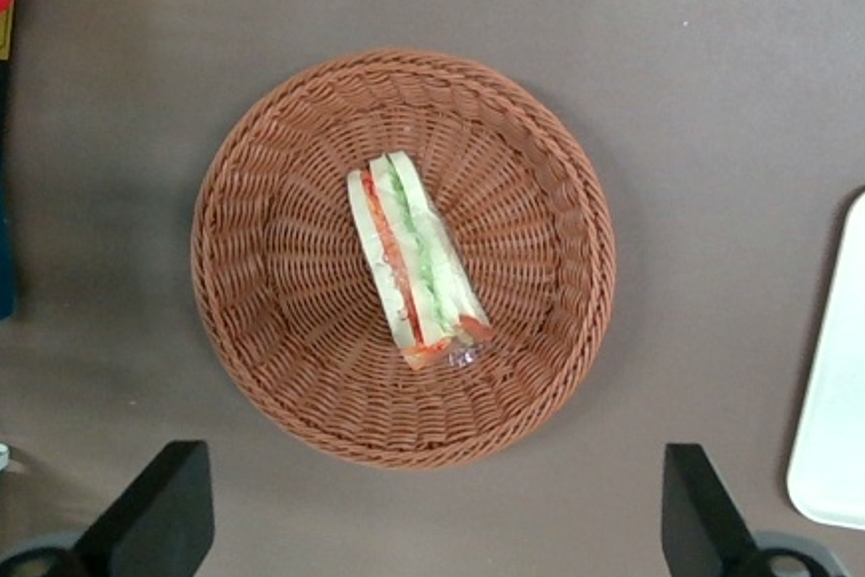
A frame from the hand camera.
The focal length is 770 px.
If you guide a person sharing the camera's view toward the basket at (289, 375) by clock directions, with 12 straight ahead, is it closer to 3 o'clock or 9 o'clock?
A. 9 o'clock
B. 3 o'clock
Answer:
A
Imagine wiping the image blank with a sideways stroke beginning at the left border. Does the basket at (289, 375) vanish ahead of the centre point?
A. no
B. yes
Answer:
B
